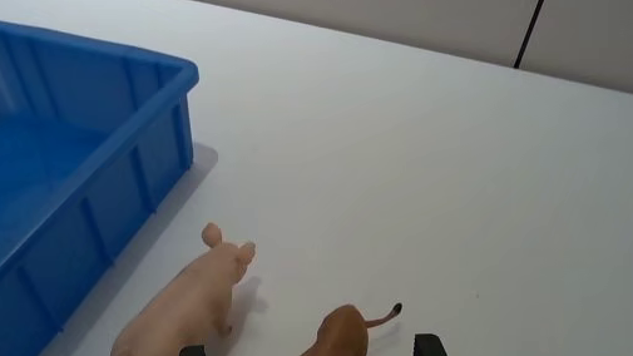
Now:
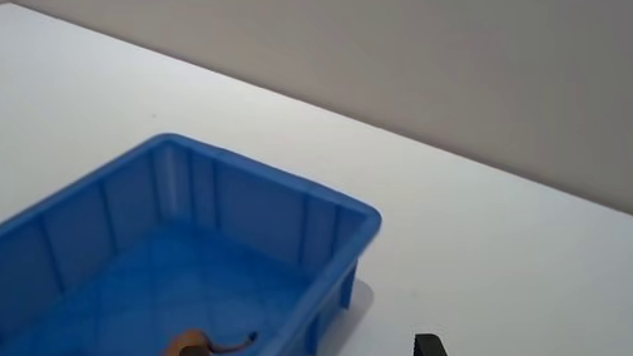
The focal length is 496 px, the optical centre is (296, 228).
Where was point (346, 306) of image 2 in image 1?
[188, 168]
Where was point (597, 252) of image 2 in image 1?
[437, 95]
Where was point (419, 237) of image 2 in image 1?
[266, 102]
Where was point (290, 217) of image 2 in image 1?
[118, 88]
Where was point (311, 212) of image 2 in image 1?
[135, 78]
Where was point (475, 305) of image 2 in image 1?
[317, 152]
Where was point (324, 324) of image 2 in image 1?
[160, 182]
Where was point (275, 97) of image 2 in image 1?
out of view
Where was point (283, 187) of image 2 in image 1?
[102, 56]
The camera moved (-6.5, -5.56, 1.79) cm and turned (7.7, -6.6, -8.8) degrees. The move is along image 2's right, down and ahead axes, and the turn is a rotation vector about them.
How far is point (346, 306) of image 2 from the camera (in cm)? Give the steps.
Match in image 1: (188, 168)
Lens distortion: small
Corrected for the turn = (188, 168) rotated by (-7.7, 6.6, 8.8) degrees = (252, 224)
Parallax in x = 252 − 346 = -94 px
Pixels from centre = 252 − 296 = -44 px
Depth = (focal length × move right − pixels from centre × move ahead) / parallax = (496 × (-6.5) − (-44) × 1.79) / (-94) = (-3224 − (-78.76)) / (-94) = -3145.24 / (-94) = 33.5 cm
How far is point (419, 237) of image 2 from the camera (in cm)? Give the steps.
Match in image 1: (266, 102)
Lens distortion: small
Corrected for the turn = (266, 102) rotated by (-7.7, 6.6, 8.8) degrees = (337, 172)
Parallax in x = 337 − 419 = -82 px
Pixels from centre = 337 − 296 = 41 px
Depth = (focal length × move right − pixels from centre × move ahead) / parallax = (496 × (-6.5) − 41 × 1.79) / (-82) = (-3224 − 73.39) / (-82) = -3297.39 / (-82) = 40.2 cm
